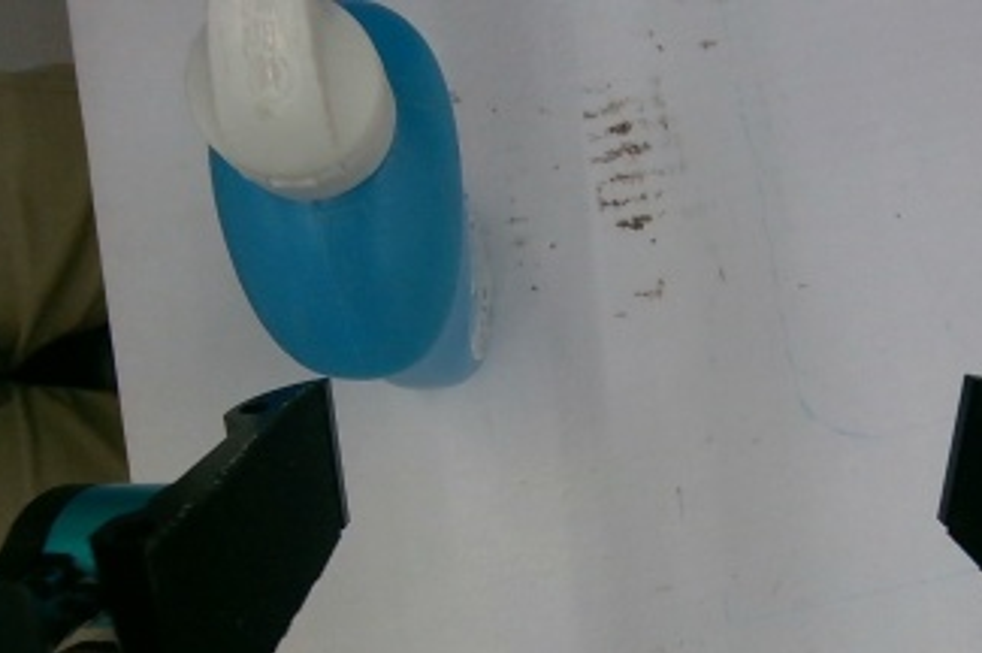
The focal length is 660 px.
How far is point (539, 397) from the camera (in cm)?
29.8
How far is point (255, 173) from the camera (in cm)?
10.4
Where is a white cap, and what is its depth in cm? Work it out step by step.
Position in the image: (288, 83)
Edges: (188, 99), (391, 99)
Apparent size = 391 - 188 = 203 px
Physical size ~ 2.9 cm
Distance = focal length * physical size / apparent size = 660 * 2.9 / 203 = 9.4 cm
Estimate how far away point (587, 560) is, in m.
0.29
